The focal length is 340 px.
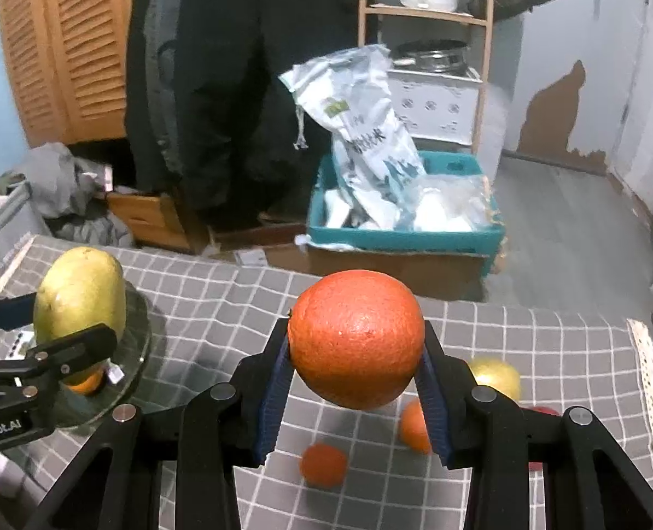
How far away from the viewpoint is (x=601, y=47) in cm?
90.2

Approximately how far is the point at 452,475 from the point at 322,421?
0.149 m

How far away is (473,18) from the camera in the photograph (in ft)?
1.763

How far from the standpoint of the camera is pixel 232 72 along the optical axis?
1.720 ft

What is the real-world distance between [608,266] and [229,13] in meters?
1.353

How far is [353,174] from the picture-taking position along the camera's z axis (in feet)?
1.995

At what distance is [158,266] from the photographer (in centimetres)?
48.3

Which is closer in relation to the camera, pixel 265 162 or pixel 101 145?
pixel 265 162

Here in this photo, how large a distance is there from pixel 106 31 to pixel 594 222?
5.905 feet

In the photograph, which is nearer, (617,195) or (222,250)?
(222,250)

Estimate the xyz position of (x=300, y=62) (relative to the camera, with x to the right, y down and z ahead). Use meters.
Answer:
(-0.055, -0.379, 0.554)

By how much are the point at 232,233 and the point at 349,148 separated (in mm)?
479

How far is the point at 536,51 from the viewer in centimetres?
105.6

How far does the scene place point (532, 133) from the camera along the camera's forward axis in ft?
4.411

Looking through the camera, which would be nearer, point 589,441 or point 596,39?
point 589,441

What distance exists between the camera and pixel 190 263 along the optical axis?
482mm

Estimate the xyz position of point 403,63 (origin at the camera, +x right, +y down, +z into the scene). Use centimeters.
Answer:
(18.4, -49.5, 71.0)
